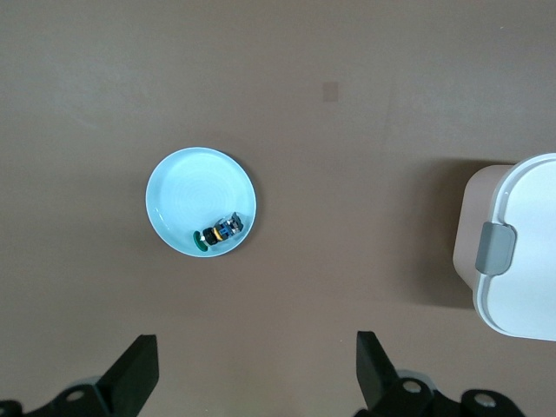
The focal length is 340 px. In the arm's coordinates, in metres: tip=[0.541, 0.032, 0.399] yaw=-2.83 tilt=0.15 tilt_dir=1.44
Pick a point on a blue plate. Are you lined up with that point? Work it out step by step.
Blue plate: at (195, 195)
Spot straight below the gripper: (290, 195)
Offset right in the image ≈ -0.159 m
Offset up in the image ≈ 0.001 m
Image right, in the arm's axes = (cos(yaw), sin(yaw)) = (cos(-2.83), sin(-2.83)) = (-0.952, -0.307)
Image up, in the arm's axes = (-sin(yaw), cos(yaw)) = (0.307, -0.952)
Move = offset right × image right + offset up × image up = -0.159 × (-0.952, -0.307) + 0.001 × (0.307, -0.952) = (0.152, 0.048) m
Goal = tip + move = (0.541, 0.032) + (0.152, 0.048) = (0.693, 0.080) m
Distance to move = √(0.152² + 0.048²) = 0.159 m
Lined up (within 0.02 m)? 0.159 ≥ 0.02, so no
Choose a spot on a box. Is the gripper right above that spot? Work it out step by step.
Box: at (526, 252)
Spot straight below the gripper: (290, 195)
Offset right in the image ≈ 0.289 m
Offset up in the image ≈ -0.044 m
Image right, in the arm's axes = (cos(yaw), sin(yaw)) = (cos(-2.83), sin(-2.83)) = (-0.952, -0.307)
Image up, in the arm's axes = (-sin(yaw), cos(yaw)) = (0.307, -0.952)
Move = offset right × image right + offset up × image up = 0.289 × (-0.952, -0.307) + (-0.044) × (0.307, -0.952) = (-0.289, -0.047) m
Goal = tip + move = (0.541, 0.032) + (-0.289, -0.047) = (0.252, -0.015) m
Distance to move = √((-0.289)² + (-0.047)²) = 0.293 m
Lined up (within 0.02 m)? 0.293 ≥ 0.02, so no
